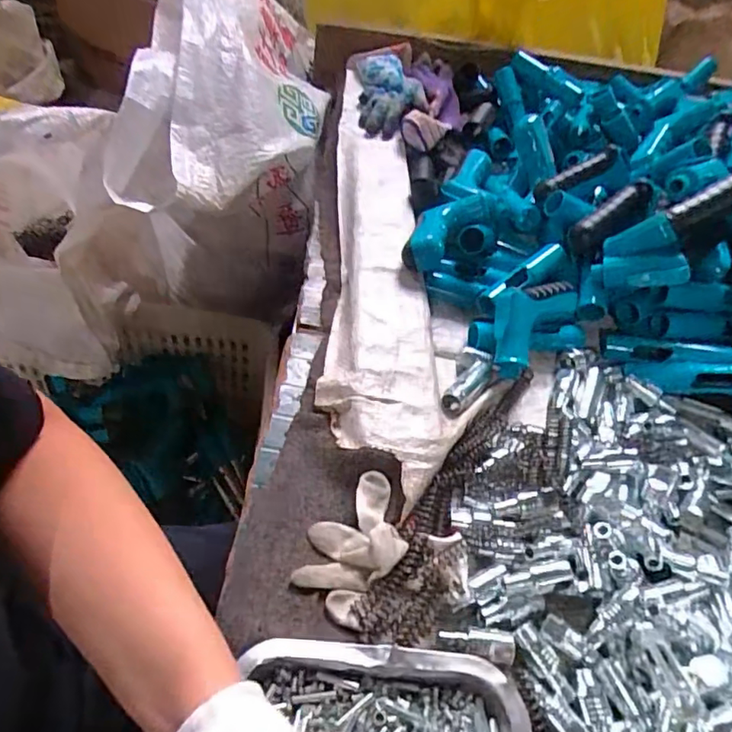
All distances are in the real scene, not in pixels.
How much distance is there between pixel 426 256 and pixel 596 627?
1.194 feet

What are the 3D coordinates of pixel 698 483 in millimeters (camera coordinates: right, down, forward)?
(288, 101, 493)

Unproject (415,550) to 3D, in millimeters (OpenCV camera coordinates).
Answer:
(35, 136, 407)

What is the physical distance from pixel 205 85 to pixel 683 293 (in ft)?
1.935

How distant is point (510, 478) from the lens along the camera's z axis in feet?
1.491

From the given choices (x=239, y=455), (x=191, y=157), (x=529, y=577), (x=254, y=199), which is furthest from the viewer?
(x=239, y=455)

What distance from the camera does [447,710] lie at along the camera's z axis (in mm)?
353

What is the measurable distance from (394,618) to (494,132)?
688mm

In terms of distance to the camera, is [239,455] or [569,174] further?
[239,455]

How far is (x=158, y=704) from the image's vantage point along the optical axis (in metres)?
0.251

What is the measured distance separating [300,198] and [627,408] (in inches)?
19.56

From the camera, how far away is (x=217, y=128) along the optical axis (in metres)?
0.635

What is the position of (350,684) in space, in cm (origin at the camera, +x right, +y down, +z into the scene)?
(-1.1, 20.3, 35.1)

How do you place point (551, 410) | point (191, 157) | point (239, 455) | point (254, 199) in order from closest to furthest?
point (551, 410) → point (191, 157) → point (254, 199) → point (239, 455)

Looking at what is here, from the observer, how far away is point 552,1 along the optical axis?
1007 millimetres

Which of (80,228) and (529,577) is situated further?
(80,228)

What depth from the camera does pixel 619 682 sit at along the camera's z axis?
1.226ft

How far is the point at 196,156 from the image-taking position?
620mm

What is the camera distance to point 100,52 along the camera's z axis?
1662mm

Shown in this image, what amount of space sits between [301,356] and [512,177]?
40.9 centimetres

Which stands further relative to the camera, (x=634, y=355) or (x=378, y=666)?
(x=634, y=355)

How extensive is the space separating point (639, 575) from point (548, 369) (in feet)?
0.736

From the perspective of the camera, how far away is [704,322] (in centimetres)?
57.9
